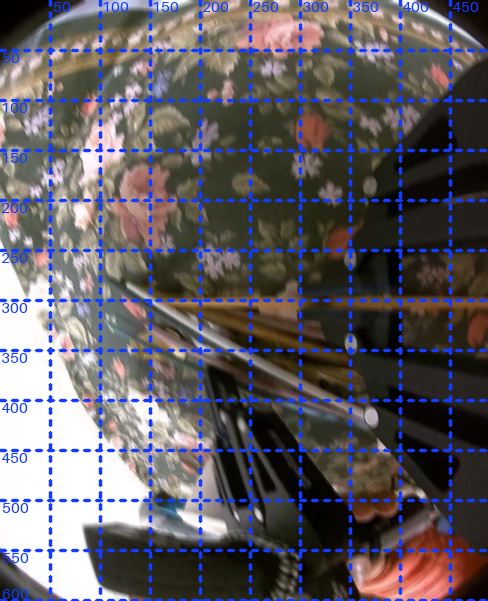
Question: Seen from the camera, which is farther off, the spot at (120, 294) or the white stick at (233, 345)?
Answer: The spot at (120, 294)

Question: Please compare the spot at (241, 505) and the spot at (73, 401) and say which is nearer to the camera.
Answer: The spot at (241, 505)

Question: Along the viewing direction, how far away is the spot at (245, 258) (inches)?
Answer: 5.1 in

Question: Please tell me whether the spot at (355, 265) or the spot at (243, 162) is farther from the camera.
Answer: The spot at (243, 162)

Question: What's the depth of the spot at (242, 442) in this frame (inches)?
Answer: 4.1 in

